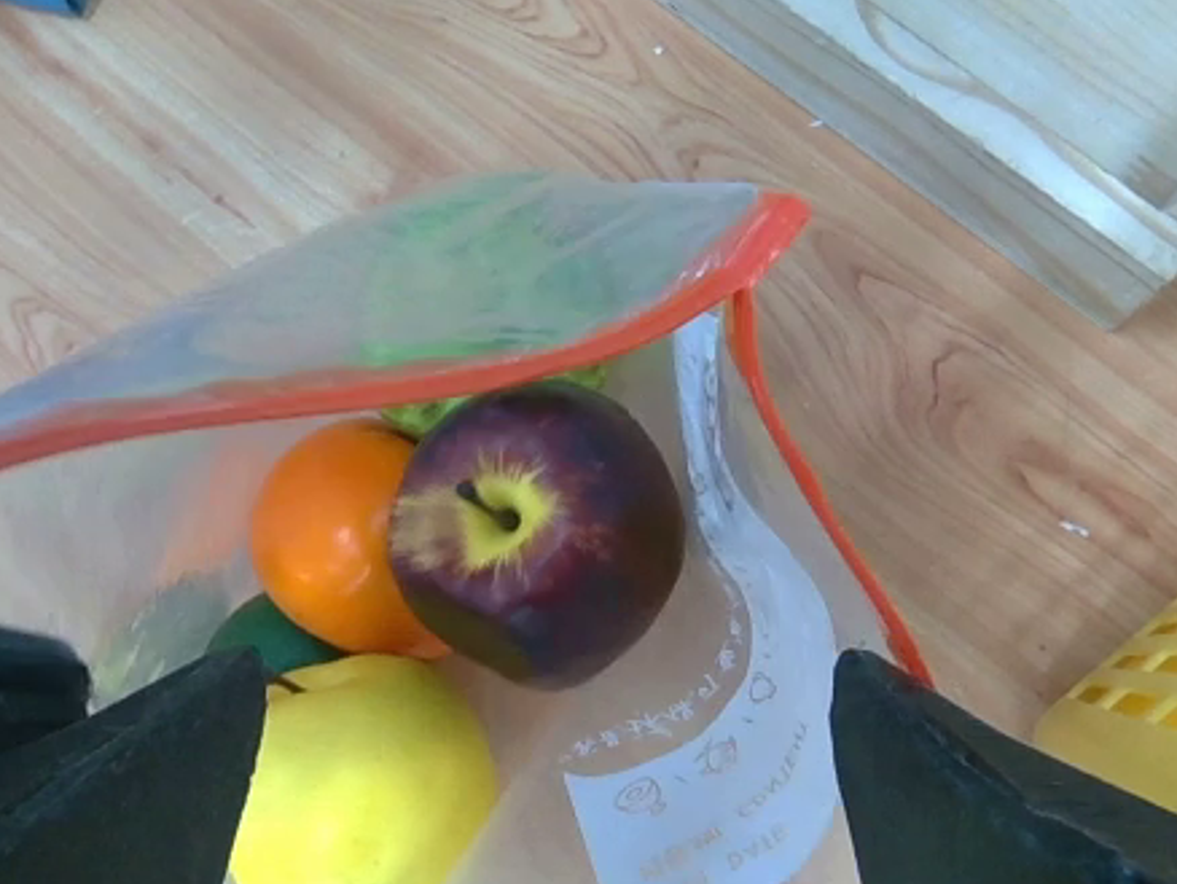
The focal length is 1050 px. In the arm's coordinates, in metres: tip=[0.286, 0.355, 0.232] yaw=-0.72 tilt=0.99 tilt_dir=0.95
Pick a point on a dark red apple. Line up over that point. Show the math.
Dark red apple: pixel (538, 522)
Going straight down, the gripper lands at: (654, 672)
Offset right in the image ≈ -0.015 m
Offset up in the image ≈ 0.034 m
Image right, in the arm's axes = (cos(yaw), sin(yaw)) = (cos(-0.72), sin(-0.72)) = (0.752, -0.659)
Image up, in the arm's axes = (-sin(yaw), cos(yaw)) = (0.659, 0.752)
Move = offset right * image right + offset up * image up = -0.015 * (0.752, -0.659) + 0.034 * (0.659, 0.752) = (0.011, 0.035) m
Target = tip + move = (0.286, 0.355) + (0.011, 0.035) = (0.297, 0.390) m
Distance to move = sqrt(0.011^2 + 0.035^2) = 0.037 m
Lined up before the move (within 0.02 m)? 0.037 >= 0.02, so no
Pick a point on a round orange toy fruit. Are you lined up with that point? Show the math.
Round orange toy fruit: pixel (318, 522)
Going straight down, the gripper lands at: (654, 672)
Offset right in the image ≈ -0.083 m
Offset up in the image ≈ 0.040 m
Image right, in the arm's axes = (cos(yaw), sin(yaw)) = (cos(-0.72), sin(-0.72)) = (0.752, -0.659)
Image up, in the arm's axes = (-sin(yaw), cos(yaw)) = (0.659, 0.752)
Move = offset right * image right + offset up * image up = -0.083 * (0.752, -0.659) + 0.040 * (0.659, 0.752) = (-0.036, 0.085) m
Target = tip + move = (0.286, 0.355) + (-0.036, 0.085) = (0.250, 0.440) m
Distance to move = sqrt((-0.036)^2 + 0.085^2) = 0.092 m
Lined up (within 0.02 m)? 0.092 >= 0.02, so no
